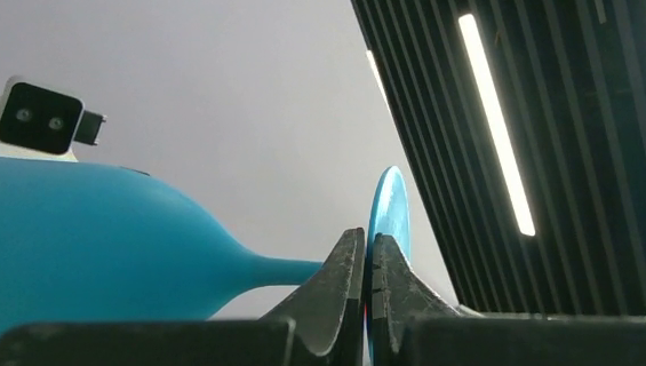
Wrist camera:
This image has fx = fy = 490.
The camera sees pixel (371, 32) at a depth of 311.6 centimetres.
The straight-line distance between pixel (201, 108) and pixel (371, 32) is 251.0 centimetres.
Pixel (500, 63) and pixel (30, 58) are 202.6 centimetres apart.
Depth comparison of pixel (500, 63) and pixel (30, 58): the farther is pixel (500, 63).
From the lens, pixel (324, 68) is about 86.0 centimetres away.
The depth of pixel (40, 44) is 72.9 centimetres.
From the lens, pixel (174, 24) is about 78.0 centimetres away.
